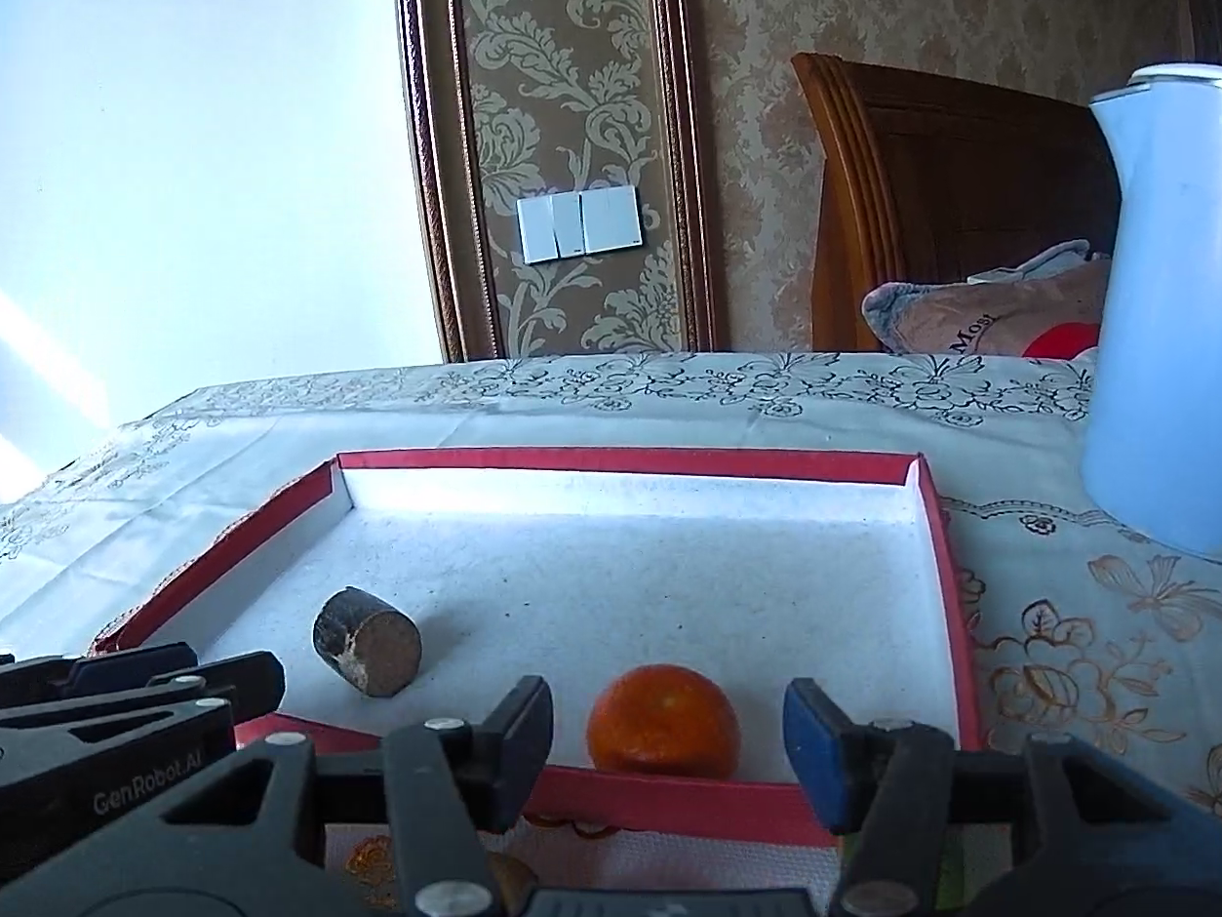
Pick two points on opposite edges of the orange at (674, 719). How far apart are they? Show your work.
Real size: about 4.2 cm
Edges: (590, 714), (738, 724)
Size in pixels = sqrt((738 - 590)^2 + (724 - 714)^2) = 148 px
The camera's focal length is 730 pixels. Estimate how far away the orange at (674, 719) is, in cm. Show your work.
Depth = focal length * real size / size in pixels = 730 * 4.2 / 148 = 20.7 cm
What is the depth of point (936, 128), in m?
1.142
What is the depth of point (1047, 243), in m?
1.341
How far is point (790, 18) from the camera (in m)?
1.020
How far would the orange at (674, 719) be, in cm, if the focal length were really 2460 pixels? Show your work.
Depth = focal length * real size / size in pixels = 2460 * 4.2 / 148 = 69.8 cm
